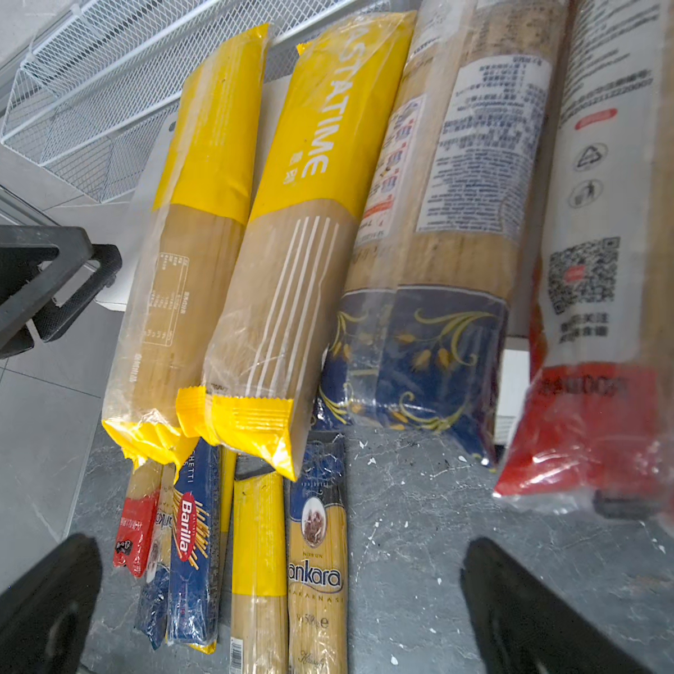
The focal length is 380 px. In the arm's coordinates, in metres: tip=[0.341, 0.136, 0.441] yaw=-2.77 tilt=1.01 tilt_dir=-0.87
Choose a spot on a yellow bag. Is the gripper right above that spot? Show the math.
Yellow bag: pixel (204, 190)
Going straight down, the gripper lands at: (343, 547)
Gap right in the picture ≈ -0.072 m
Gap up in the picture ≈ 0.187 m
Picture right, in the arm's axes = (cos(yaw), sin(yaw)) = (cos(-2.77), sin(-2.77)) = (-0.932, -0.363)
Picture up, in the arm's axes = (-sin(yaw), cos(yaw)) = (0.363, -0.932)
Move = gap right · picture right + gap up · picture up = -0.072 · (-0.932, -0.363) + 0.187 · (0.363, -0.932) = (0.135, -0.148) m
Target = tip + move = (0.341, 0.136) + (0.135, -0.148) = (0.476, -0.012) m
Length of the move = √(0.135² + (-0.148)²) = 0.200 m
Lined up (within 0.02 m)? 0.200 ≥ 0.02, so no
